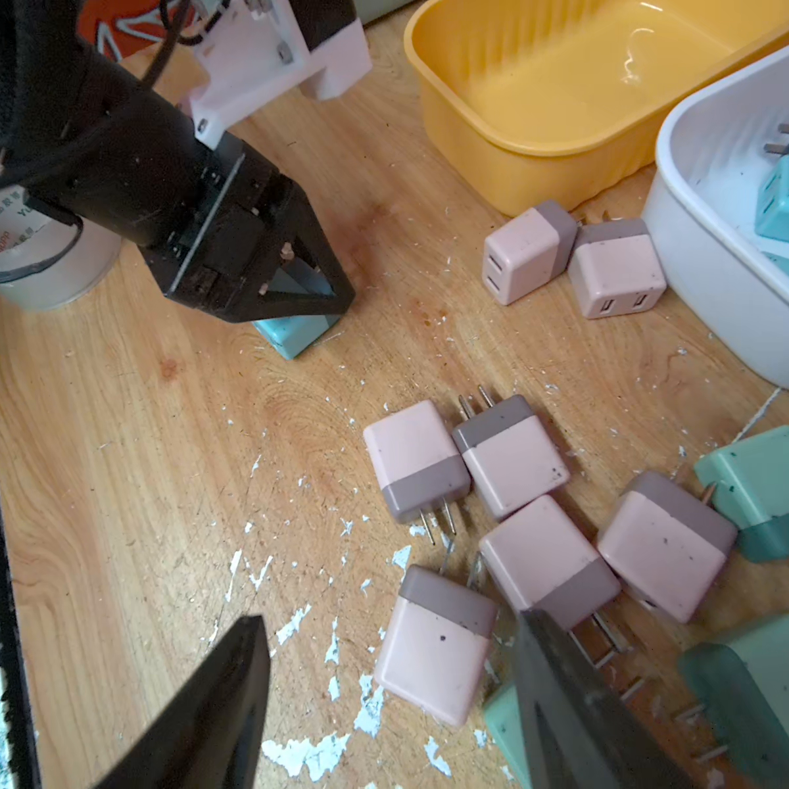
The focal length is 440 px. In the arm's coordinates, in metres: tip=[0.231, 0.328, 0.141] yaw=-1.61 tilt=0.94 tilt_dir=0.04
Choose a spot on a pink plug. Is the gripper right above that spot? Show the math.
Pink plug: pixel (433, 663)
Where the gripper would land: (419, 632)
Offset right in the picture ≈ 0.006 m
Offset up in the picture ≈ -0.010 m
Picture right, in the arm's axes = (cos(yaw), sin(yaw)) = (cos(-1.61), sin(-1.61)) = (-0.039, -0.999)
Picture up, in the arm's axes = (-sin(yaw), cos(yaw)) = (0.999, -0.039)
Move = offset right × picture right + offset up × picture up = 0.006 × (-0.039, -0.999) + (-0.010) × (0.999, -0.039) = (-0.010, -0.006) m
New position = tip + move = (0.231, 0.328) + (-0.010, -0.006) = (0.221, 0.322) m
Length of the move = √((-0.010)² + (-0.006)²) = 0.012 m
Lined up (within 0.02 m)? 0.012 < 0.02, so yes
